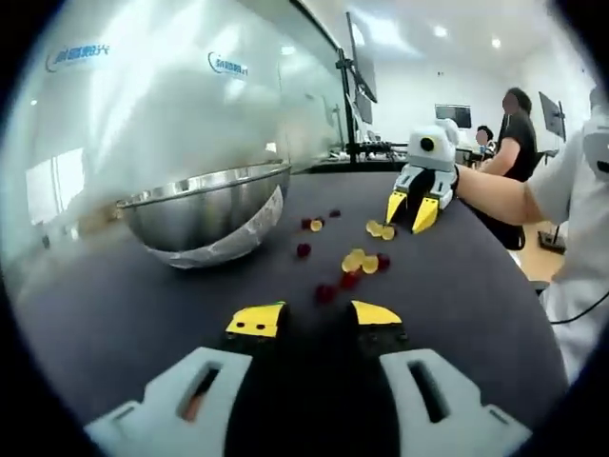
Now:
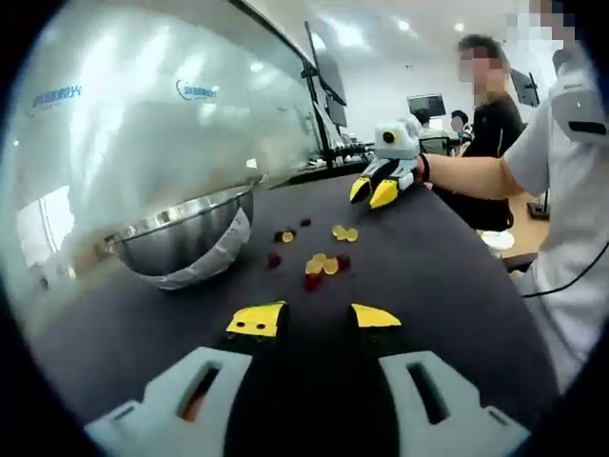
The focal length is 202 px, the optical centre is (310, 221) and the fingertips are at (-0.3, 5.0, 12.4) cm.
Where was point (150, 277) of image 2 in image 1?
[160, 251]
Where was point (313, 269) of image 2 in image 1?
[351, 265]
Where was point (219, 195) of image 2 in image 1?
[248, 170]
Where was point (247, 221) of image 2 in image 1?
[282, 202]
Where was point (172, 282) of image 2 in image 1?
[186, 260]
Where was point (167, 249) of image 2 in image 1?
[185, 222]
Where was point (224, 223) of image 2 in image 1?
[255, 200]
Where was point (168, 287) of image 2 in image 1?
[180, 265]
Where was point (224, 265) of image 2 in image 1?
[248, 248]
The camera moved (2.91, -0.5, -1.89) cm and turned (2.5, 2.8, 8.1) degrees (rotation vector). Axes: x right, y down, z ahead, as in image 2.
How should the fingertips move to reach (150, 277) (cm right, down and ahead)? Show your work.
Same point in image 1: (160, 251)
Lens distortion: too large to triangulate
Depth ≈ 14.7 cm
Right of the camera ≈ -15.9 cm
Down from the camera ≈ 5.6 cm
Offset = (right, down, depth) − fingertips = (-15.9, 5.6, 14.7) − (-0.3, 5.0, 12.4) = (-15.6, 0.6, 2.3) cm
If I closed now, would that point be between the fingertips? no
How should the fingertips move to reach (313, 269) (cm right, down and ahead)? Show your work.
Same point in image 1: (351, 265)
Lens distortion: small
Without the rotation = (351, 265) rotated by (-2.5, -2.8, -8.1) degrees = (348, 268)
Disparity in x = 348 − 313 = 35 px
Pixels from centre = 348 − 310 = 38 px
Depth = (focal length × move right − pixels from centre × move ahead) / disparity = (202 × 2.91 − 38 × (-1.89)) / 35 = (587.82 − (-71.82)) / 35 = 659.64 / 35 = 18.8 cm
Right of the camera = (x − centre x) × depth / focal length = (313 − 310) × 18.8 / 202 = 0.3 cm
Down from the camera = (y − centre y) × depth / focal length = (269 − 221) × 18.8 / 202 = 4.5 cm
Offset = (right, down, depth) − fingertips = (0.3, 4.5, 18.8) − (-0.3, 5.0, 12.4) = (0.6, -0.5, 6.4) cm
If I closed now, would that point be between the fingertips? no
